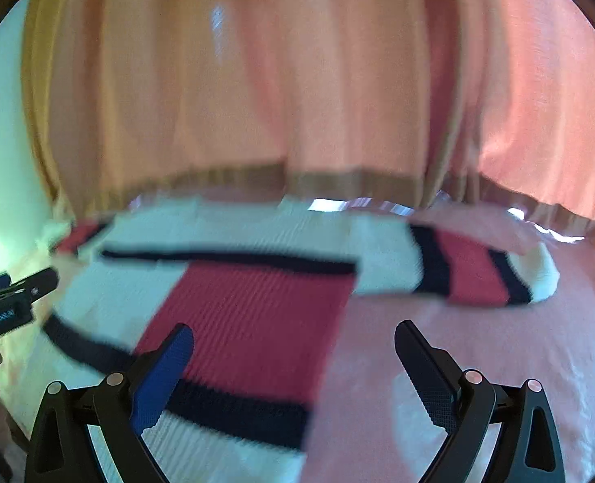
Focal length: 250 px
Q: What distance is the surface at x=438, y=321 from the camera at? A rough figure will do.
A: 25 centimeters.
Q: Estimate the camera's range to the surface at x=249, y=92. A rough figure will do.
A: 42 centimeters.
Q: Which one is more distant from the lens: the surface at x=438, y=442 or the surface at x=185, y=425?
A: The surface at x=185, y=425.
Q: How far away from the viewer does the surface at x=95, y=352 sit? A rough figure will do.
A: 21 centimeters.
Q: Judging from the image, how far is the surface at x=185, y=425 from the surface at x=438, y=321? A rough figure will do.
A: 29 centimeters.
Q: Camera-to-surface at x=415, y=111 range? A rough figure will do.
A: 34 centimeters.
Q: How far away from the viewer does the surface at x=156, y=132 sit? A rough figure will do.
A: 46 centimeters.
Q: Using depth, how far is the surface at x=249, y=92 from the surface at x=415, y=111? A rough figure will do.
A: 30 centimeters.
